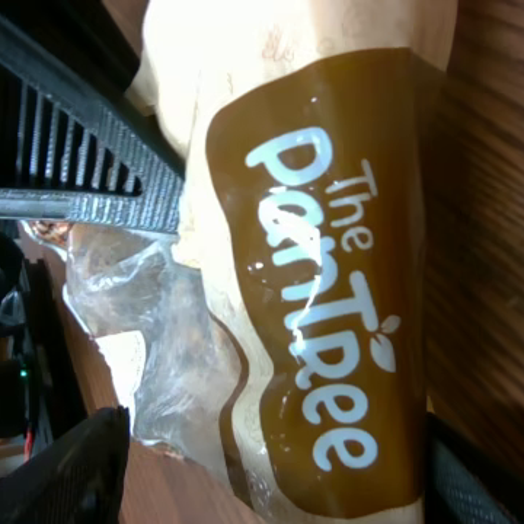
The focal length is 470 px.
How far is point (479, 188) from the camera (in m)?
0.115
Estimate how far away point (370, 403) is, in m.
0.073
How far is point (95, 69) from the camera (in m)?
0.113
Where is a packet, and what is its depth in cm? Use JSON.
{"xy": [275, 82], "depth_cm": 7.5}
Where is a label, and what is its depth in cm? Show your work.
Pixel: (310, 143)
Opposite edges: (241, 291), (421, 280)
Size in the image = sqrt((421 - 241)^2 + (291 - 280)^2) = 180 px
Physical size: about 3.0 cm
Distance from the camera = focal length * physical size / size in the image = 470 * 3.0 / 180 = 7.8 cm
